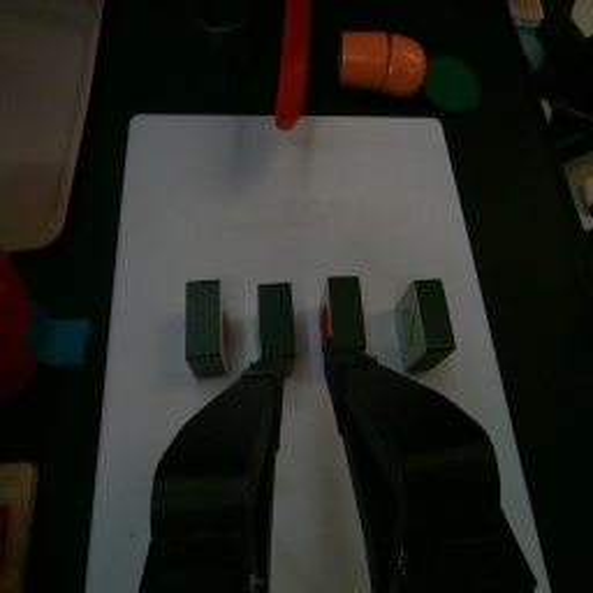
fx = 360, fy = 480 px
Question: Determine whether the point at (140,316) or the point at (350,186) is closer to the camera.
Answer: the point at (140,316)

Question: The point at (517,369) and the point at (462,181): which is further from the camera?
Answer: the point at (462,181)

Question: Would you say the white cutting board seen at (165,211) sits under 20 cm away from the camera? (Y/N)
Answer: N

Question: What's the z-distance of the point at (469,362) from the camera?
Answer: about 24.5 cm

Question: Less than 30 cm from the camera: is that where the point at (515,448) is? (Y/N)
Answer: Y

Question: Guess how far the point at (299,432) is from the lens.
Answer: about 22.1 cm

